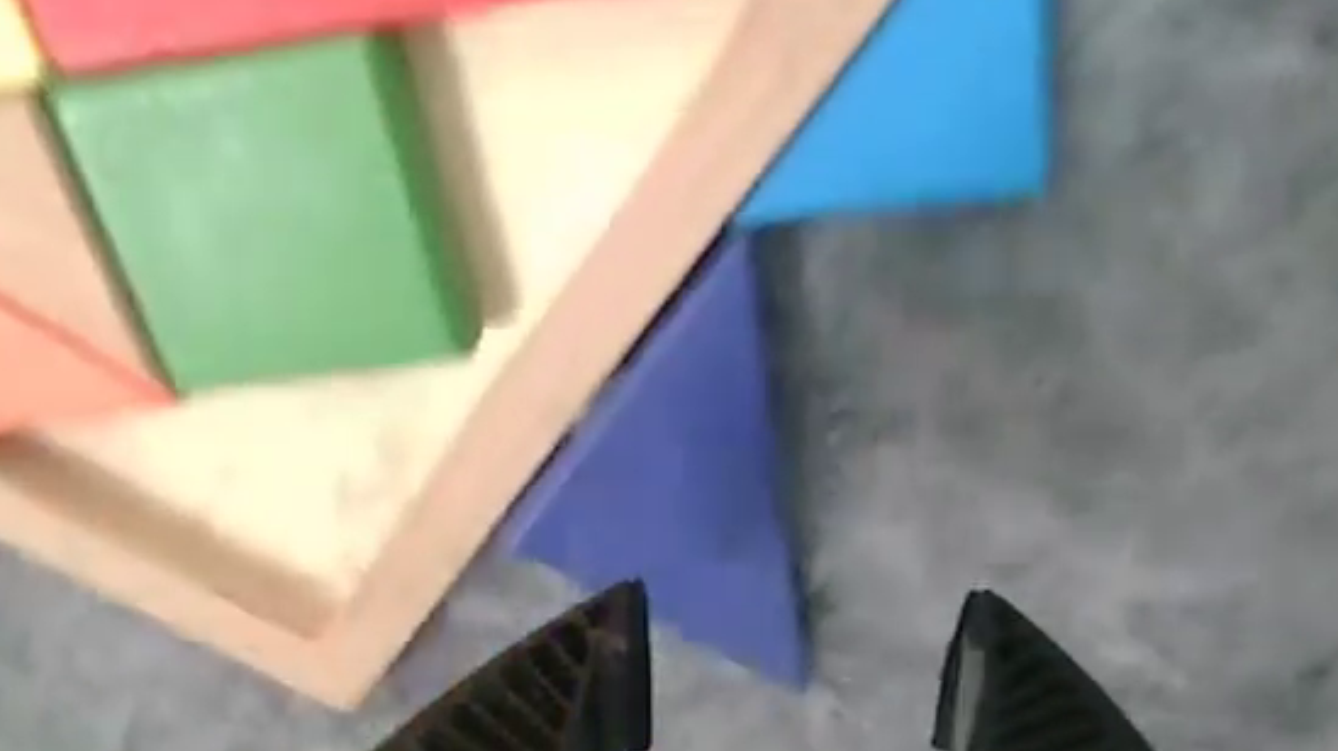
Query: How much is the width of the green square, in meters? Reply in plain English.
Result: It measures about 0.035 metres.
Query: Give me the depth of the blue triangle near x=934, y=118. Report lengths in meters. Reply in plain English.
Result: Depth: 0.111 metres.
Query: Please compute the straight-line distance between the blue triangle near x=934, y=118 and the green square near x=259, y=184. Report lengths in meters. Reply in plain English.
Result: 0.068 metres or so.
